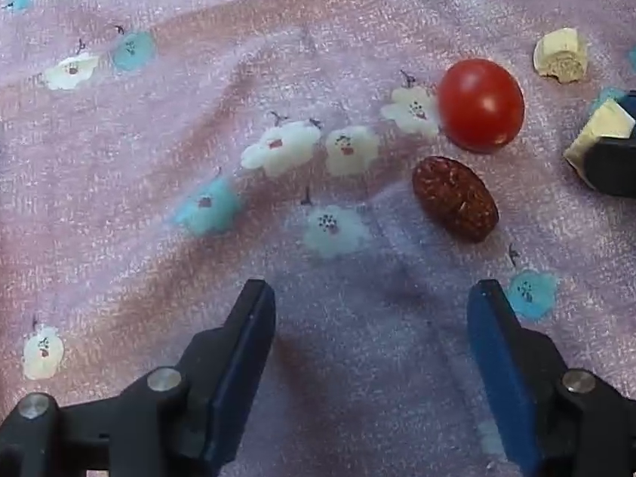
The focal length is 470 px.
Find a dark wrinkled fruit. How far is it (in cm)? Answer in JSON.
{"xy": [450, 189], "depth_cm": 13.5}
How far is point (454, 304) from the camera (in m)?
0.132
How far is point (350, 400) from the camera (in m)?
0.118
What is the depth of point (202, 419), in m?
0.067
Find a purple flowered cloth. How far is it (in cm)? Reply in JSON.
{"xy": [181, 29], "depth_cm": 17.5}
